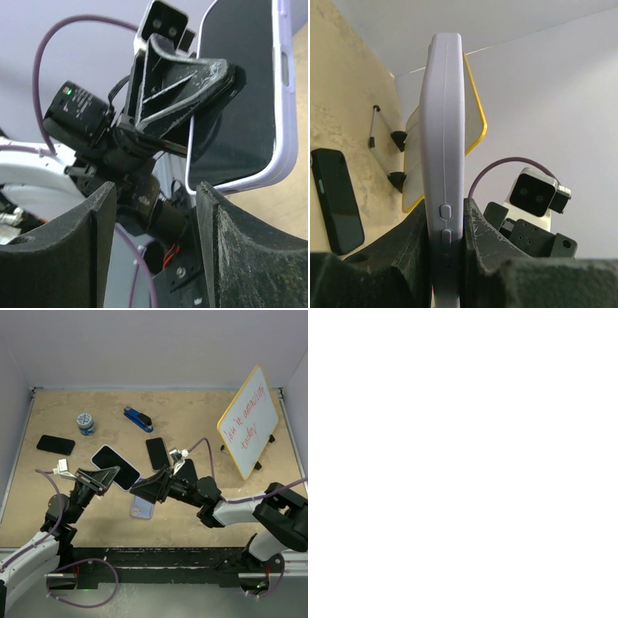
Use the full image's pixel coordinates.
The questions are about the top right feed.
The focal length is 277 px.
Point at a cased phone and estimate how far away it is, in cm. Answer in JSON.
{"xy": [444, 148], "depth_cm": 7.5}
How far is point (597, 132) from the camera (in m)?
0.826
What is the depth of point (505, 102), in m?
0.889
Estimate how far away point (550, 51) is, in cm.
90.1
